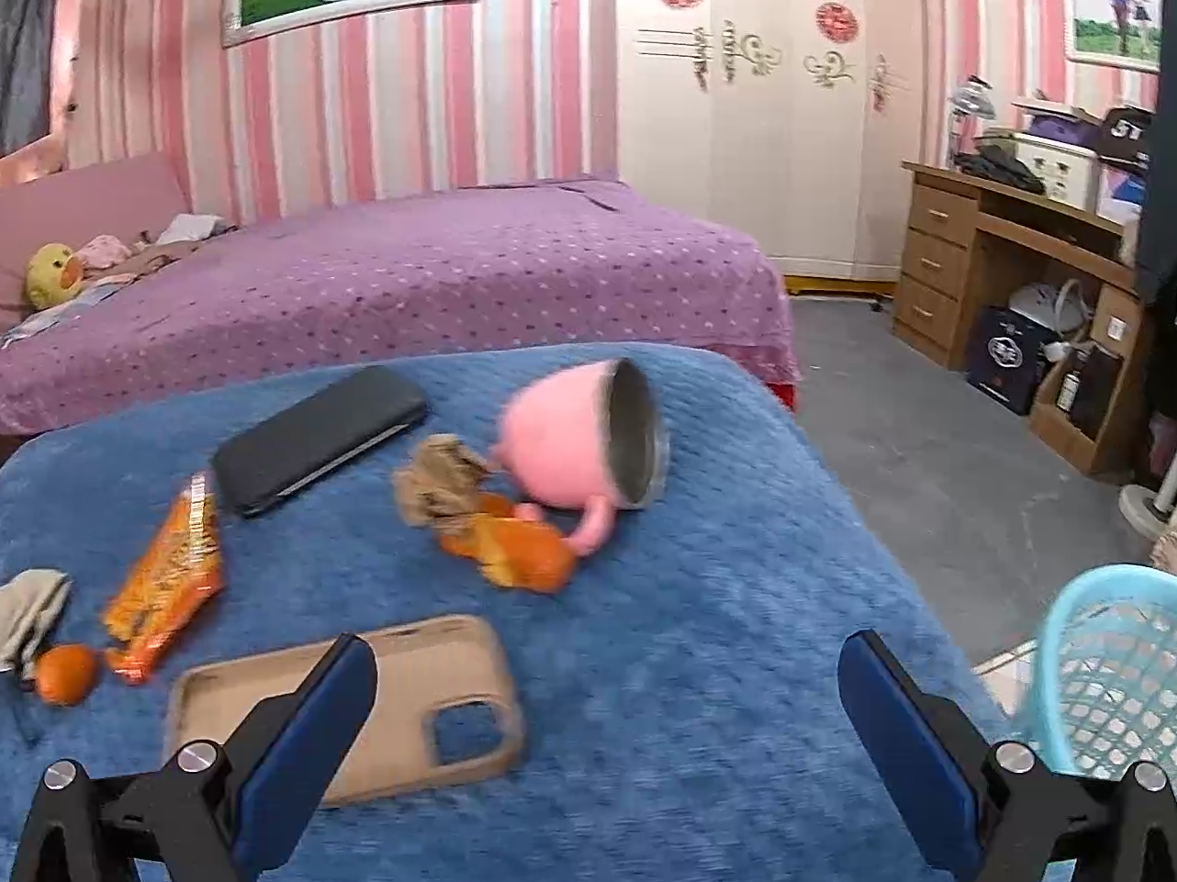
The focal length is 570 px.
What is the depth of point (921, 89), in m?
2.006
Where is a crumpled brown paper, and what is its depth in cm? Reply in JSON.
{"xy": [440, 481], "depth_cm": 25.8}
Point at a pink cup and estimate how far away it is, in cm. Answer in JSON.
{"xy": [577, 449], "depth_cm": 26.7}
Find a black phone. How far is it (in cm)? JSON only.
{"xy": [320, 440], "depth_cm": 34.2}
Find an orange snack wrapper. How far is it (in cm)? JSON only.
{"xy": [169, 582], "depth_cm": 22.7}
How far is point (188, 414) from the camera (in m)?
0.388
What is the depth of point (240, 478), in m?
0.311
